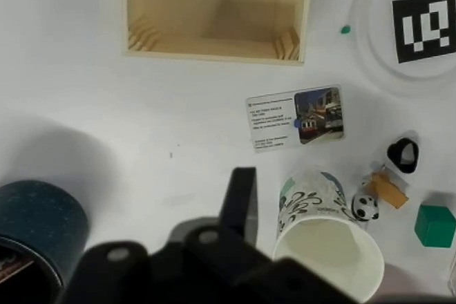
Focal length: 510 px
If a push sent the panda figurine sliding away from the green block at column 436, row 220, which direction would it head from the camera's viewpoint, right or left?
left
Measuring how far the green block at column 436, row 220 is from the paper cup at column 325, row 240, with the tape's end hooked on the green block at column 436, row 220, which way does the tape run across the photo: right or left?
left
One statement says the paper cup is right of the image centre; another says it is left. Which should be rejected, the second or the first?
the second
